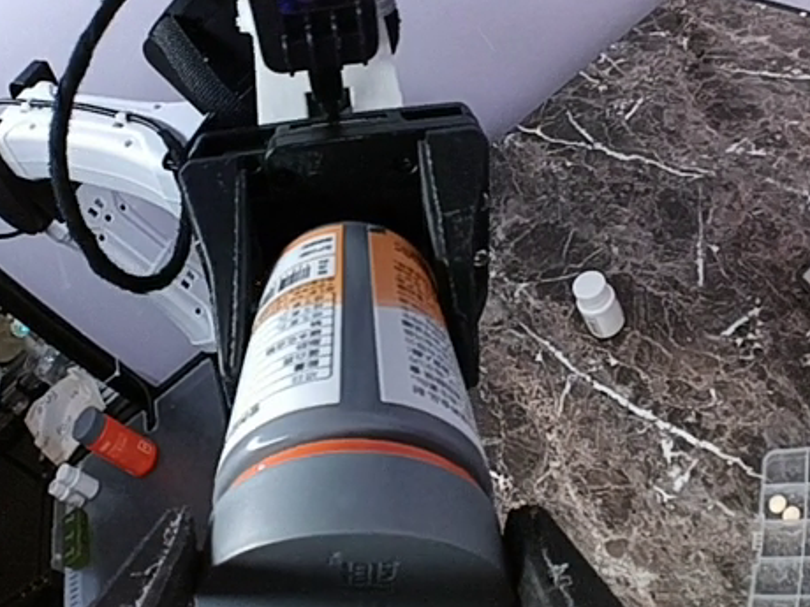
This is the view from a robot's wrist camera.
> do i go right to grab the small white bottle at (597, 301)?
Yep.
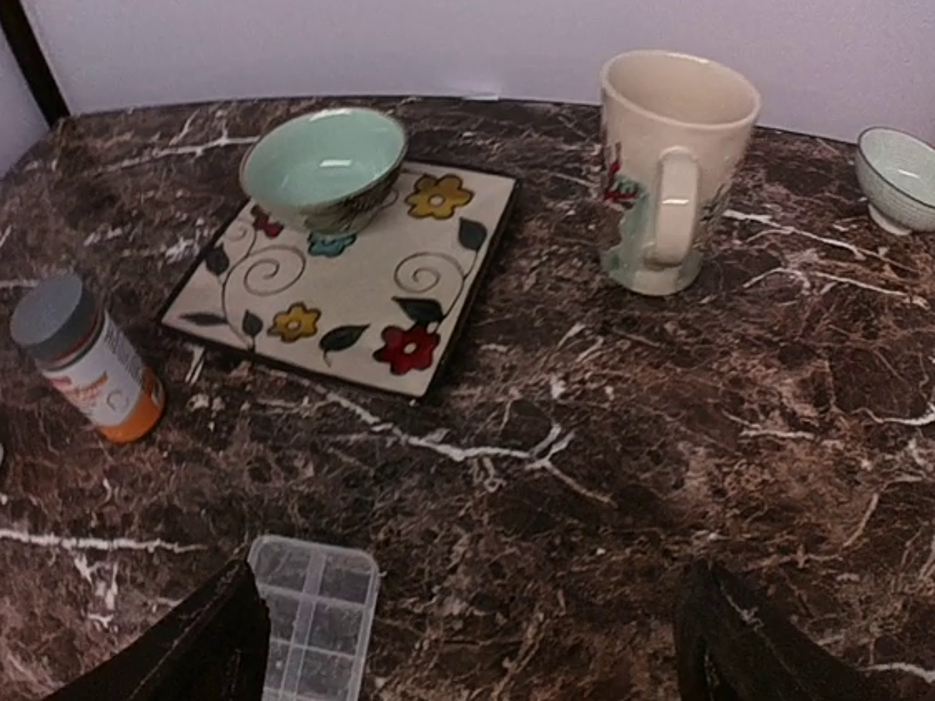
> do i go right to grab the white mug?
Yep.
